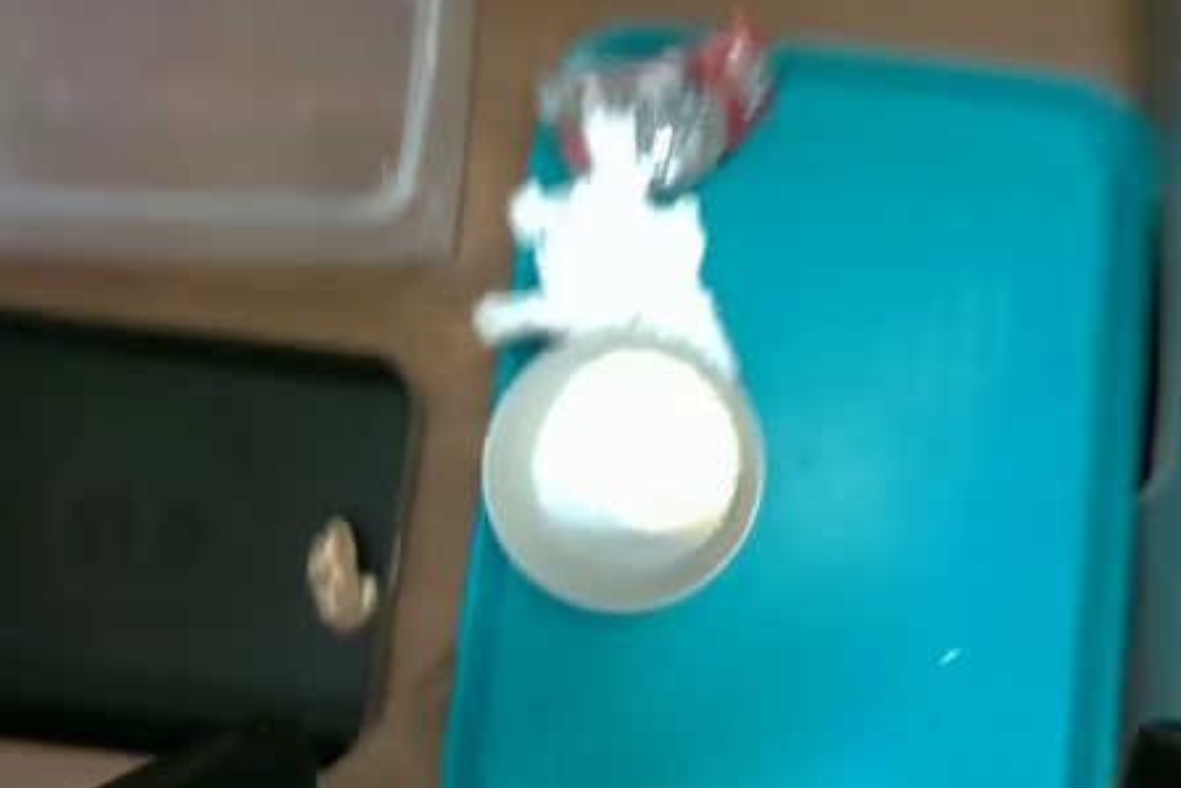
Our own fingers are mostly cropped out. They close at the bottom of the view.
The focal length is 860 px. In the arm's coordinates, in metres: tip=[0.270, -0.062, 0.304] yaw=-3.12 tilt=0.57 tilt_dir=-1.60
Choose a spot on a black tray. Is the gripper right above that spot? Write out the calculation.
Black tray: pixel (112, 544)
Where the gripper would land: (695, 596)
Offset right in the image ≈ -0.281 m
Offset up in the image ≈ 0.022 m
Image right, in the arm's axes = (cos(yaw), sin(yaw)) = (cos(-3.12), sin(-3.12)) = (-1.000, -0.022)
Image up, in the arm's axes = (-sin(yaw), cos(yaw)) = (0.022, -1.000)
Move = offset right × image right + offset up × image up = -0.281 × (-1.000, -0.022) + 0.022 × (0.022, -1.000) = (0.281, -0.016) m
Goal = tip + move = (0.270, -0.062) + (0.281, -0.016) = (0.551, -0.078) m
Distance to move = √(0.281² + (-0.016)²) = 0.281 m
Lined up (within 0.02 m)? 0.281 ≥ 0.02, so no
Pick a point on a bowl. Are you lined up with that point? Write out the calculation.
Bowl: pixel (626, 475)
Where the gripper would land: (695, 596)
Offset right in the image ≈ -0.034 m
Offset up in the image ≈ 0.057 m
Image right, in the arm's axes = (cos(yaw), sin(yaw)) = (cos(-3.12), sin(-3.12)) = (-1.000, -0.022)
Image up, in the arm's axes = (-sin(yaw), cos(yaw)) = (0.022, -1.000)
Move = offset right × image right + offset up × image up = -0.034 × (-1.000, -0.022) + 0.057 × (0.022, -1.000) = (0.035, -0.056) m
Goal = tip + move = (0.270, -0.062) + (0.035, -0.056) = (0.305, -0.118) m
Distance to move = √(0.035² + (-0.056)²) = 0.066 m
Lined up (within 0.02 m)? 0.066 ≥ 0.02, so no
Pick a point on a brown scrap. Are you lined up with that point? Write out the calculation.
Brown scrap: pixel (338, 573)
Where the gripper would land: (695, 596)
Offset right in the image ≈ -0.160 m
Offset up in the image ≈ 0.010 m
Image right, in the arm's axes = (cos(yaw), sin(yaw)) = (cos(-3.12), sin(-3.12)) = (-1.000, -0.022)
Image up, in the arm's axes = (-sin(yaw), cos(yaw)) = (0.022, -1.000)
Move = offset right × image right + offset up × image up = -0.160 × (-1.000, -0.022) + 0.010 × (0.022, -1.000) = (0.160, -0.006) m
Goal = tip + move = (0.270, -0.062) + (0.160, -0.006) = (0.430, -0.068) m
Distance to move = √(0.160² + (-0.006)²) = 0.160 m
Lined up (within 0.02 m)? 0.160 ≥ 0.02, so no
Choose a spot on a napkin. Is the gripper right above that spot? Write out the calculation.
Napkin: pixel (612, 251)
Where the gripper would land: (695, 596)
Offset right in the image ≈ -0.041 m
Offset up in the image ≈ 0.158 m
Image right, in the arm's axes = (cos(yaw), sin(yaw)) = (cos(-3.12), sin(-3.12)) = (-1.000, -0.022)
Image up, in the arm's axes = (-sin(yaw), cos(yaw)) = (0.022, -1.000)
Move = offset right × image right + offset up × image up = -0.041 × (-1.000, -0.022) + 0.158 × (0.022, -1.000) = (0.044, -0.157) m
Goal = tip + move = (0.270, -0.062) + (0.044, -0.157) = (0.314, -0.219) m
Distance to move = √(0.044² + (-0.157)²) = 0.163 m
Lined up (within 0.02 m)? 0.163 ≥ 0.02, so no
